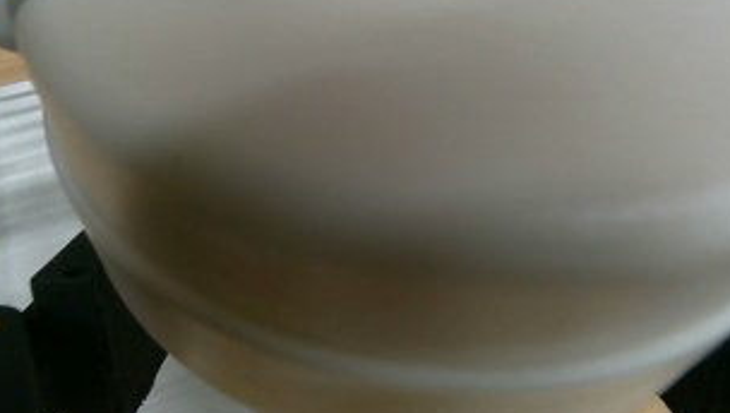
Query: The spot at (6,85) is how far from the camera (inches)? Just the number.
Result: 8
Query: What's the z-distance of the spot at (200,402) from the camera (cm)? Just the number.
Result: 13
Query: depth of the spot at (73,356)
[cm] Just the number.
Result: 7
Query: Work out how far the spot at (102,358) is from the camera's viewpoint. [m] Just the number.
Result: 0.07
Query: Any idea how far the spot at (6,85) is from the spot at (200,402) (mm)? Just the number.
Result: 164
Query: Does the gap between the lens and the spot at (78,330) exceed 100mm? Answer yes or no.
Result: no
